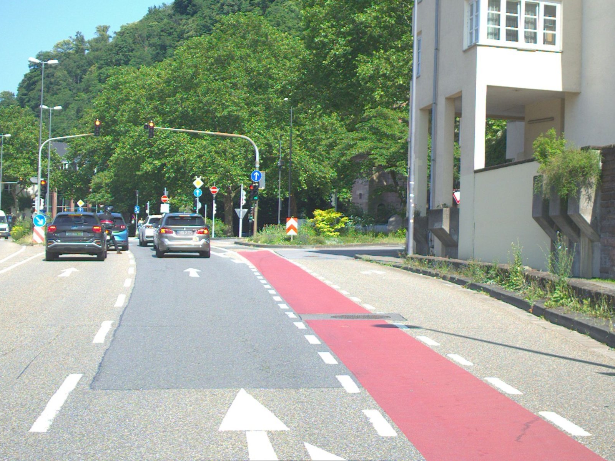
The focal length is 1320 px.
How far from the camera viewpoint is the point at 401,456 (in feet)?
26.8

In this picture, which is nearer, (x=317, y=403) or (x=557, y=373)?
(x=317, y=403)

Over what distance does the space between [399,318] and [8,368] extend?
7.86 metres

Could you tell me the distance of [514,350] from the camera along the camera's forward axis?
1472 cm

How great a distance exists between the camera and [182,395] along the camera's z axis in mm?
10740

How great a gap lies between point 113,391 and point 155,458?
9.61 ft

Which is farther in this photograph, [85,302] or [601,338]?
[85,302]

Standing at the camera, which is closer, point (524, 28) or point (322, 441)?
point (322, 441)

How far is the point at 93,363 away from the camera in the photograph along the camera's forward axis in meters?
13.0

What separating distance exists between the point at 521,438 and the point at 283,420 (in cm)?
177

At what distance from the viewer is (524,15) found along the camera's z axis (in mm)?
40194

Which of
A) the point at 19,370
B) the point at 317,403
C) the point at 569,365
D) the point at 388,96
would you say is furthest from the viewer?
the point at 388,96

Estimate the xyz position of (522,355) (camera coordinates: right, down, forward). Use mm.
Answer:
(2304, 1327, 14108)

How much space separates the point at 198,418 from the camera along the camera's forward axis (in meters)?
9.55

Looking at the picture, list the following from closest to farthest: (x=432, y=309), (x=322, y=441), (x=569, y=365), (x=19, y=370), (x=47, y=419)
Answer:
1. (x=322, y=441)
2. (x=47, y=419)
3. (x=19, y=370)
4. (x=569, y=365)
5. (x=432, y=309)

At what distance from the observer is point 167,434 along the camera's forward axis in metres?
8.91

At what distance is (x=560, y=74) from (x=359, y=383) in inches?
1194

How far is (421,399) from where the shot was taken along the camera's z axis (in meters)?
10.6

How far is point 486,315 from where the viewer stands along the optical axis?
65.5 feet

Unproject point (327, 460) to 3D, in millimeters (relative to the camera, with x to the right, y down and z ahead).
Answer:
(121, 1393, 8035)

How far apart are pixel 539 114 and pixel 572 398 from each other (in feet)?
116

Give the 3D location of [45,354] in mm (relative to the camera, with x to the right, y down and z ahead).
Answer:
(-2757, 1296, 13816)

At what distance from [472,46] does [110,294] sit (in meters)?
20.7
